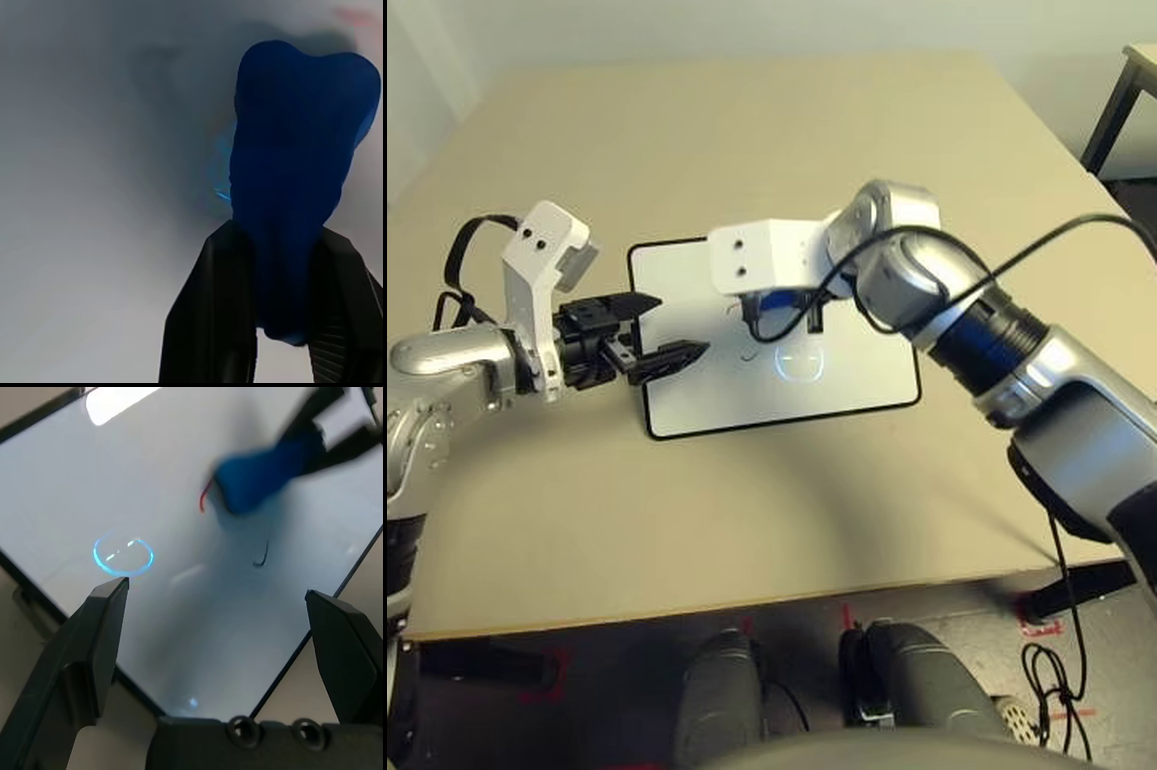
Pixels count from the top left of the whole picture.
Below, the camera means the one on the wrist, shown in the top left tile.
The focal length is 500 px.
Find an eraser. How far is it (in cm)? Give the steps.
Pixel: (302, 144)
Opposite edges: (268, 335), (313, 55)
Apparent size = sqrt((313 - 268)^2 + (335 - 55)^2) = 284 px
Physical size ≈ 7.0 cm
Depth = focal length * physical size / apparent size = 500 * 7.0 / 284 = 12.3 cm
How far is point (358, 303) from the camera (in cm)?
9.7
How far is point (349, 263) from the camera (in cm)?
10.9
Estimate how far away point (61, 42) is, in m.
0.14
